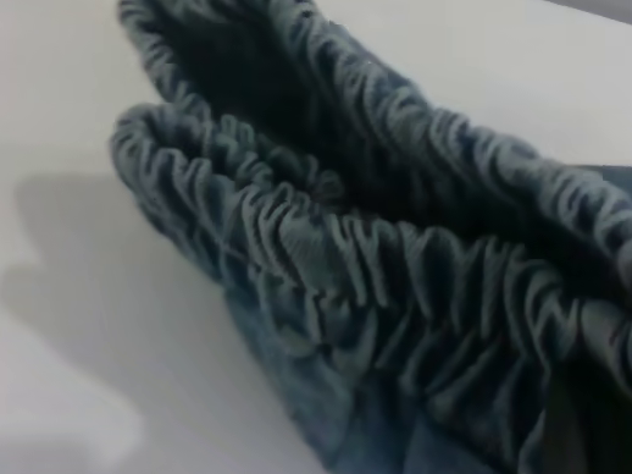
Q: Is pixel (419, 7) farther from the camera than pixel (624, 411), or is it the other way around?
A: pixel (419, 7)
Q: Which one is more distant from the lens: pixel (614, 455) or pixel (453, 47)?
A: pixel (453, 47)
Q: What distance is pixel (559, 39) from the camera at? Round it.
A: 16 inches
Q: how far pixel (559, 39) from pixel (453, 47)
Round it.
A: 3 inches
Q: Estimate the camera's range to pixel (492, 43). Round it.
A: 15 inches
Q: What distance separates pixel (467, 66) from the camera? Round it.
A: 14 inches
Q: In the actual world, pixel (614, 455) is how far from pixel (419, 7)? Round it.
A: 12 inches
